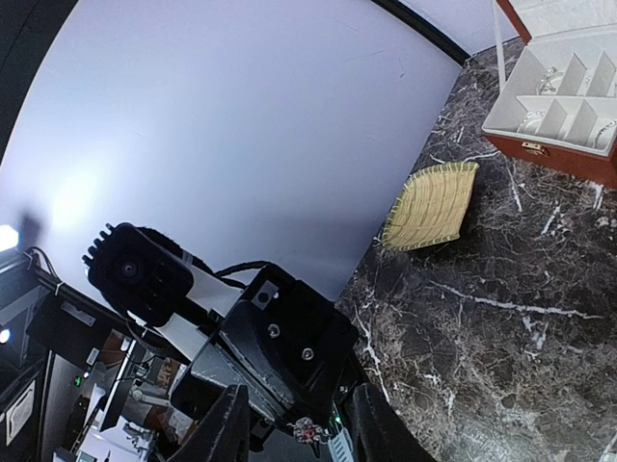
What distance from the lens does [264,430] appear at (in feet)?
0.55

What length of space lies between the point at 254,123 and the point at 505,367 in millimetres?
637

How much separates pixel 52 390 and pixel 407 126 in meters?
6.05

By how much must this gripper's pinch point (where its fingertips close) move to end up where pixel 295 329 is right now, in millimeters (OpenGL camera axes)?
(-3, -2, -82)

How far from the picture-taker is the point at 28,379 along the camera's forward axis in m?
3.36

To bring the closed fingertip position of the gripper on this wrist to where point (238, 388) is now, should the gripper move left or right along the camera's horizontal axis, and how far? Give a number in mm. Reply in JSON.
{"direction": "left", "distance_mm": 19}

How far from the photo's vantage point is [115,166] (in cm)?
65.6

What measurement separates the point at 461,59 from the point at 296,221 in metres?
0.60

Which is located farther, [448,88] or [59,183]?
[448,88]

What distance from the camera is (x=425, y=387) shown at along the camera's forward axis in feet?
1.19

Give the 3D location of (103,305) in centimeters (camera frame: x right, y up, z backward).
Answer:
(-48.9, -18.4, -71.3)

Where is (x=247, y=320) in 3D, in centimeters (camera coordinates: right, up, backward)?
(-2.4, -4.1, -14.8)

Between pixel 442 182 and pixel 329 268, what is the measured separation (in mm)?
344

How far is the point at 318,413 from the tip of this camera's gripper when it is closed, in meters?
0.01

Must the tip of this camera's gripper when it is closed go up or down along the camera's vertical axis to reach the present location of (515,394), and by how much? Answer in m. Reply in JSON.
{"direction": "down", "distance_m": 0.105}

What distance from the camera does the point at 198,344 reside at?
0.18 meters

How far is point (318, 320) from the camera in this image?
7.13 inches

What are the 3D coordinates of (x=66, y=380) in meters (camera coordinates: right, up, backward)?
(-4.075, -2.597, -4.365)

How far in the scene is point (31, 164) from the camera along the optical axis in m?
0.62

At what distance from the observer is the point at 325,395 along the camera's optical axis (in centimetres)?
12.8

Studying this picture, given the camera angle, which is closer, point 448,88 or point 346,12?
point 346,12

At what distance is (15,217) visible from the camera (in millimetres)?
631

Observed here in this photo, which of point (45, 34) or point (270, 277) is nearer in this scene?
point (270, 277)

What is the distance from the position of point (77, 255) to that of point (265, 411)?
779 mm

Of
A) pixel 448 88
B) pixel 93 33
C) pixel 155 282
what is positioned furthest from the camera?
pixel 448 88

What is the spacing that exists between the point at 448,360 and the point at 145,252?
36.0 cm

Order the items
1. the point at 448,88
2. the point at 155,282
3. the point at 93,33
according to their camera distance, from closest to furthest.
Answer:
1. the point at 155,282
2. the point at 93,33
3. the point at 448,88
